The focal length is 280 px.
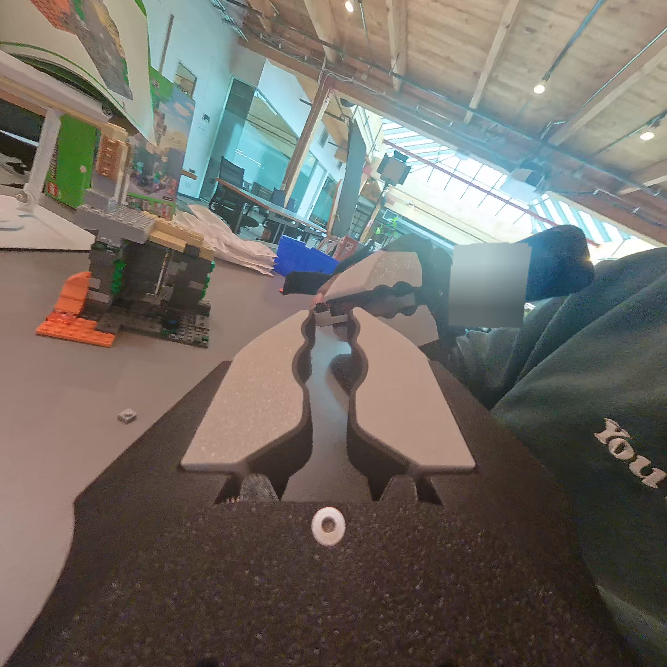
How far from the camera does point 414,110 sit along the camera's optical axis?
4505 millimetres

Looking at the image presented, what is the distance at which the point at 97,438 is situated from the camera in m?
0.17

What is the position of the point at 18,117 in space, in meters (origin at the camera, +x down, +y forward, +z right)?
(-1.027, 1.334, -1.503)

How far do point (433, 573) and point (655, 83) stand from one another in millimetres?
4732

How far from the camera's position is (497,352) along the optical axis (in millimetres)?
424

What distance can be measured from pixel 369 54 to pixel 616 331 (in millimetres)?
5855

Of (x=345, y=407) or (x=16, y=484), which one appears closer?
(x=16, y=484)

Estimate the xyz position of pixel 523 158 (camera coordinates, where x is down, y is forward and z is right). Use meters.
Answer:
(-2.625, 4.200, 2.844)

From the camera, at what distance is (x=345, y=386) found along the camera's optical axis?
0.38 metres

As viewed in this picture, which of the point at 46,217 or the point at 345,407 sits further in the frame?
the point at 46,217

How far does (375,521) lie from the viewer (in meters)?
0.05

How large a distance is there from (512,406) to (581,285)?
173 mm

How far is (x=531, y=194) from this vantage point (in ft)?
13.35

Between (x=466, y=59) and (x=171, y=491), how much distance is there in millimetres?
5235

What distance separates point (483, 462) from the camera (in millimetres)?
64

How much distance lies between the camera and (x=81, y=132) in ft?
1.45

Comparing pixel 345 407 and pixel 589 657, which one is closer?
pixel 589 657
